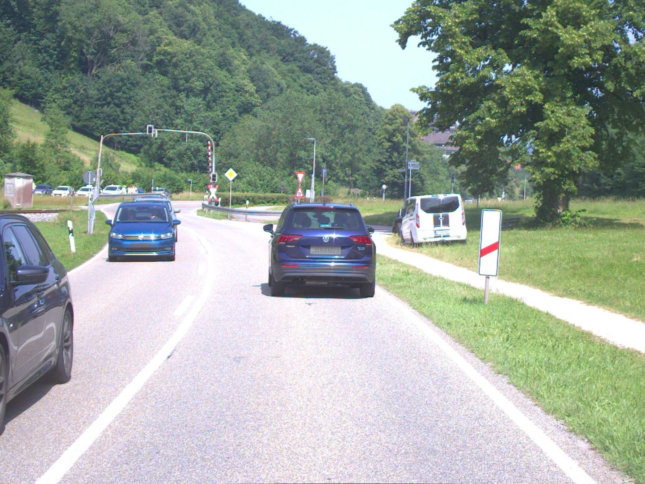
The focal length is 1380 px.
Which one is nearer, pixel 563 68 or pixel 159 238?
pixel 159 238

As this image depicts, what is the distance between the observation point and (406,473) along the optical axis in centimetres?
805

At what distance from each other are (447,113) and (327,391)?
52.8 metres

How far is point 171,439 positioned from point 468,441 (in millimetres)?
2002

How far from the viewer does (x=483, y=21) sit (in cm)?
6099

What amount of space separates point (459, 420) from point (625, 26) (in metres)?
50.3

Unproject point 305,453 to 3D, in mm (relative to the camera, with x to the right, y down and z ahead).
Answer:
(-108, 1325, 8733)

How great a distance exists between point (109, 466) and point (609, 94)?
60574 millimetres

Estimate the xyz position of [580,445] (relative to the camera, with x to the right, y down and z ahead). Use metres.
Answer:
(1.73, 1.35, 9.22)

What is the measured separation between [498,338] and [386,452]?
25.2 feet

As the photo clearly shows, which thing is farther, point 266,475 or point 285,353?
point 285,353

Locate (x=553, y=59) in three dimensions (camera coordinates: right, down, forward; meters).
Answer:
(10.18, -8.00, 60.75)

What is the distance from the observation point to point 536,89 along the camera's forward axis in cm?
5828

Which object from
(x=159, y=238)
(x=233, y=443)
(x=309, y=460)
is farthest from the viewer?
(x=159, y=238)

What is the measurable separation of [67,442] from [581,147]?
162 ft

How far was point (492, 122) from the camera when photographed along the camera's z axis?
61.4 m

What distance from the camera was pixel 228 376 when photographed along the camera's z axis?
12.7 m

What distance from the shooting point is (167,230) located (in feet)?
125

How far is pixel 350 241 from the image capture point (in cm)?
2271

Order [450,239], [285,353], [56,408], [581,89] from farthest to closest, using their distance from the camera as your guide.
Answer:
[581,89] > [450,239] > [285,353] > [56,408]

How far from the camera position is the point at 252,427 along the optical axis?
985 centimetres

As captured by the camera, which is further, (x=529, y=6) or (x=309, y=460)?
(x=529, y=6)

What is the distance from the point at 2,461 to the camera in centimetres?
848
